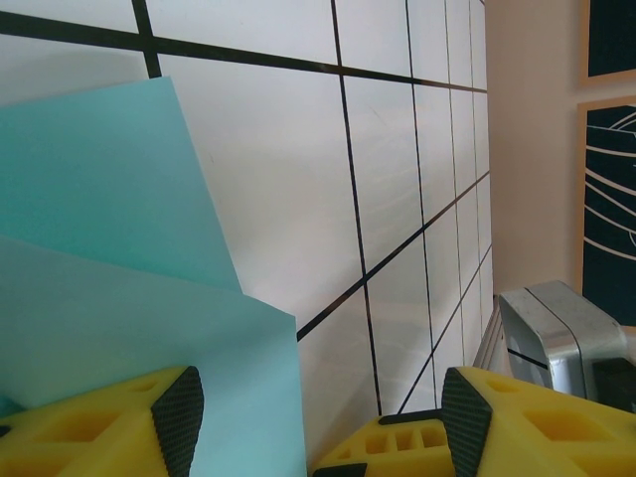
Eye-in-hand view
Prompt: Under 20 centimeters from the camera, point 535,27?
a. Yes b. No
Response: b

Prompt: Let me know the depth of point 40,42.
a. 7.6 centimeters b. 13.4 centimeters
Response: a

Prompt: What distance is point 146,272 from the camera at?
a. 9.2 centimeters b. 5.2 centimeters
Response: a

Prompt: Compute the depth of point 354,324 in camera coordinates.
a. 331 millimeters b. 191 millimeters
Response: b

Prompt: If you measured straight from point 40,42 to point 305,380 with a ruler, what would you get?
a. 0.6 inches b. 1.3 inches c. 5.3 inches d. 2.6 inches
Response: c

